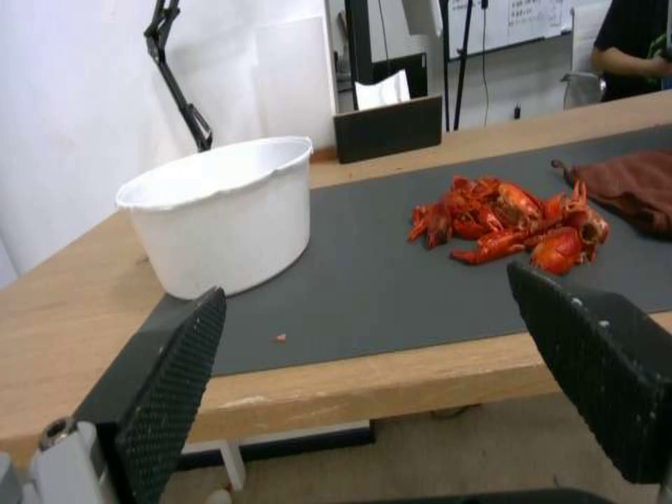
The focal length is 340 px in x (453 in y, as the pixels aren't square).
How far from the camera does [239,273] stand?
0.372 meters

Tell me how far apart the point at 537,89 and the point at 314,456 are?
2.765m

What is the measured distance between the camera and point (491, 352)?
0.825 feet

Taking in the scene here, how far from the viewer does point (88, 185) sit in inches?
35.27

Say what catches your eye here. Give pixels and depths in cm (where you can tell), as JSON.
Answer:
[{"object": "white container", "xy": [222, 210], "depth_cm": 34.0}, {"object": "rust-brown towel", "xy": [629, 186]}]

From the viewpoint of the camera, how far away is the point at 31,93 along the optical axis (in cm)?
81.9

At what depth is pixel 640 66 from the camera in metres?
1.629

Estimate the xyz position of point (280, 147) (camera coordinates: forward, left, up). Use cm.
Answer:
(52.2, 8.5, 12.2)

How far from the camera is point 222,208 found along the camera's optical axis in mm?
338

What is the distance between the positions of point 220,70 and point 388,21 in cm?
214.7

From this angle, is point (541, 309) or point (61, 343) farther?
point (61, 343)

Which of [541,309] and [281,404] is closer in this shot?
[541,309]

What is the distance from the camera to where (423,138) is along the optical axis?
0.761 metres

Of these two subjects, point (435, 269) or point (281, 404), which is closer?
point (281, 404)

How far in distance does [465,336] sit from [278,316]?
0.167m

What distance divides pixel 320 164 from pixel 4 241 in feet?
2.726

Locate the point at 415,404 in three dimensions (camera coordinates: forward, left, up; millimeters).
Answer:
(249, -58, -82)

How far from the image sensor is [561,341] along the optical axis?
9.2cm
